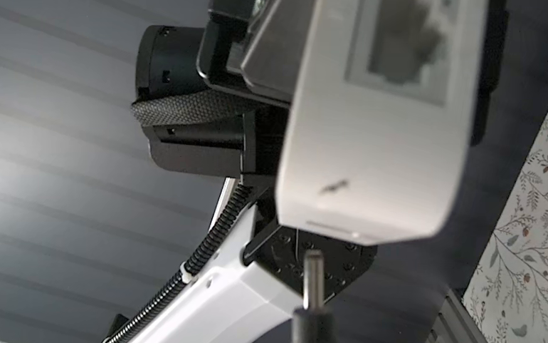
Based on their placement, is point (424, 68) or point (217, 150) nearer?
point (424, 68)

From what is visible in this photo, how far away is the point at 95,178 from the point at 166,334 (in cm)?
40.0

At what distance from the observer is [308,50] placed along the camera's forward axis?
5.8 centimetres

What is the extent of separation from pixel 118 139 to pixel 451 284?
536 millimetres

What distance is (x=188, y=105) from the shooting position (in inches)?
9.06

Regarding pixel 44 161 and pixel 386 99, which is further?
pixel 44 161

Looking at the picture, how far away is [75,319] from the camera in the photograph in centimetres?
74.3

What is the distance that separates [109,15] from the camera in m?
0.607

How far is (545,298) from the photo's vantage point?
21.46 inches

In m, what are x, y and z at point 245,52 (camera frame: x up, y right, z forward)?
(0.033, -0.008, 0.140)

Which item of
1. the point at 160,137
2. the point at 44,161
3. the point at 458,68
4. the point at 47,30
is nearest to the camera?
the point at 458,68

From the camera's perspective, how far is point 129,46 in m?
0.621

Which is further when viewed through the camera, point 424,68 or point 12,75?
point 12,75

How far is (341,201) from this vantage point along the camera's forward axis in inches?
2.42

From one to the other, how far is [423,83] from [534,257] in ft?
2.025

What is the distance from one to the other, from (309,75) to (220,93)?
6.77 inches

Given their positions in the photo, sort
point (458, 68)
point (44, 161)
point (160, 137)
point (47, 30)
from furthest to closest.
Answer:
point (44, 161) > point (47, 30) > point (160, 137) > point (458, 68)

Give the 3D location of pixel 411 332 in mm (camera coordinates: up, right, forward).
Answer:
(-239, 223, 779)

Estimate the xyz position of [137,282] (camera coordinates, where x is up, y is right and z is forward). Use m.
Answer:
(-0.145, -0.193, 0.725)

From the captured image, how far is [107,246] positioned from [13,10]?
0.312m

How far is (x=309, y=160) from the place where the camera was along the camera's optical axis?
5.9cm

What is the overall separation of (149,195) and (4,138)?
0.636 ft

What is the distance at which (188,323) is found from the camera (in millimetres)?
315
